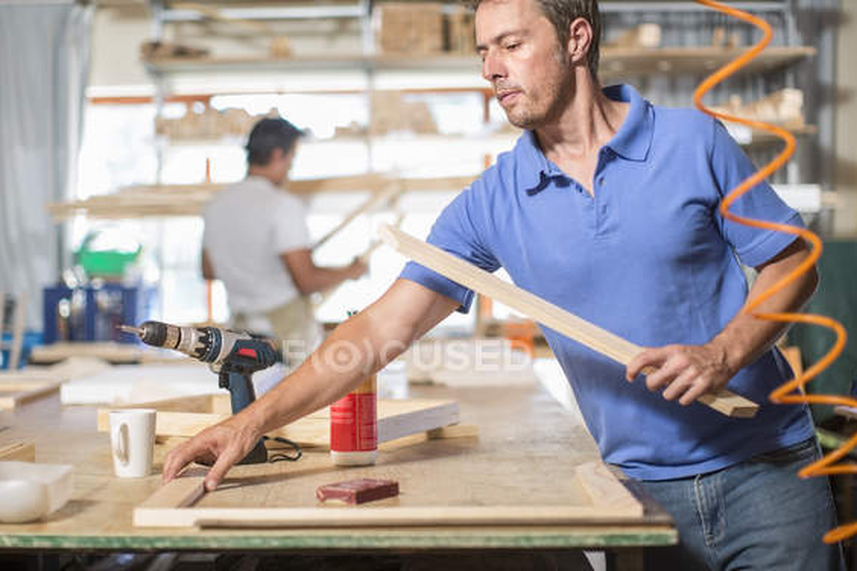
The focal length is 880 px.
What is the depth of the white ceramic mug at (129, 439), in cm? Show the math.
Edge pixels: (132, 408), (132, 478)
True span ≈ 11.4 cm
Apparent span = 478 − 408 = 70 px
Depth = focal length × true span ÷ apparent span = 880 × 11.4 ÷ 70 = 143.3 cm
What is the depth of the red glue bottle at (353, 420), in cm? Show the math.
Edge pixels: (369, 376), (371, 465)
True span ≈ 15.3 cm
Apparent span = √((371 − 369)² + (465 − 376)²) = 89 px
Depth = focal length × true span ÷ apparent span = 880 × 15.3 ÷ 89 = 151.3 cm
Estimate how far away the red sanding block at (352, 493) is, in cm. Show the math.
Edge pixels: (316, 496), (399, 488)
True span ≈ 11.8 cm
Apparent span = √((399 − 316)² + (496 − 488)²) = 83 px
Depth = focal length × true span ÷ apparent span = 880 × 11.8 ÷ 83 = 125.1 cm
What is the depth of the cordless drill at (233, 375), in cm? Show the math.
Edge pixels: (142, 322), (268, 459)
True span ≈ 33.1 cm
Apparent span = √((268 − 142)² + (459 − 322)²) = 186 px
Depth = focal length × true span ÷ apparent span = 880 × 33.1 ÷ 186 = 156.6 cm
